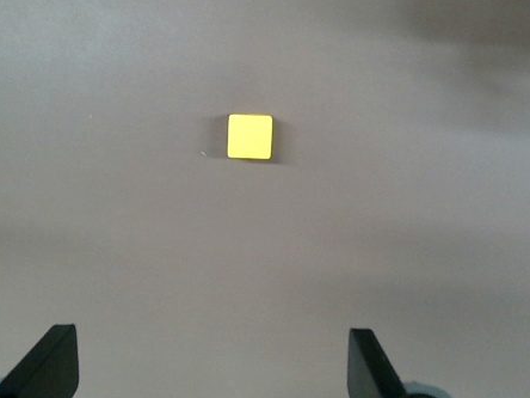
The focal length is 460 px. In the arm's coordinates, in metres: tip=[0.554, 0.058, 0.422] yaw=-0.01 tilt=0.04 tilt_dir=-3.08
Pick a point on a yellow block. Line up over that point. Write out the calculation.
Yellow block: pixel (251, 130)
Going straight down, the gripper lands at: (250, 178)
Offset right in the image ≈ 0.003 m
Offset up in the image ≈ 0.062 m
Image right, in the arm's axes = (cos(yaw), sin(yaw)) = (cos(-0.01), sin(-0.01)) = (1.000, -0.010)
Image up, in the arm's axes = (-sin(yaw), cos(yaw)) = (0.010, 1.000)
Move = offset right * image right + offset up * image up = 0.003 * (1.000, -0.010) + 0.062 * (0.010, 1.000) = (0.004, 0.062) m
Target = tip + move = (0.554, 0.058) + (0.004, 0.062) = (0.558, 0.120) m
Distance to move = sqrt(0.004^2 + 0.062^2) = 0.062 m
Lined up before moving (within 0.02 m)? 0.062 >= 0.02, so no
